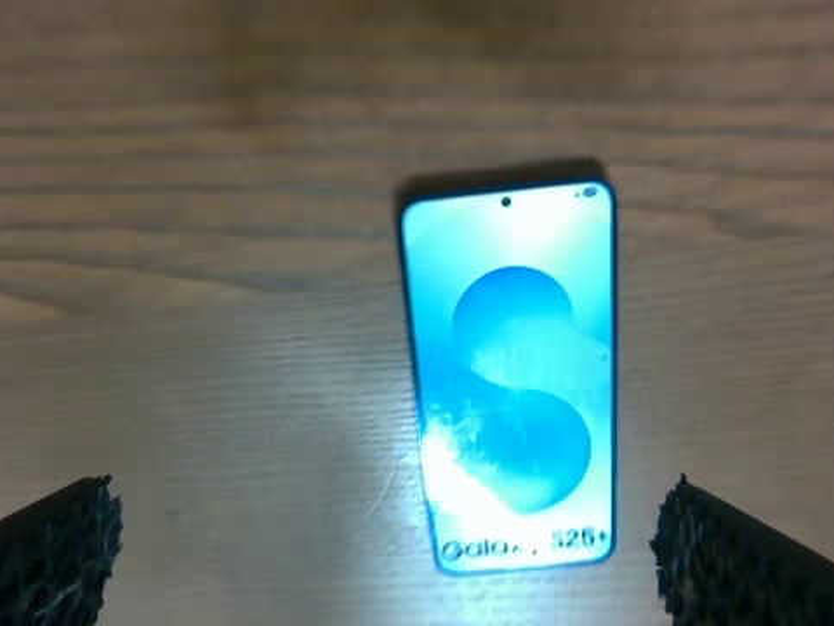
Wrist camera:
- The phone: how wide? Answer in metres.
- The true width of the phone is 0.073 meters.
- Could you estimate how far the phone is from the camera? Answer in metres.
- The depth of the phone is 0.196 meters.
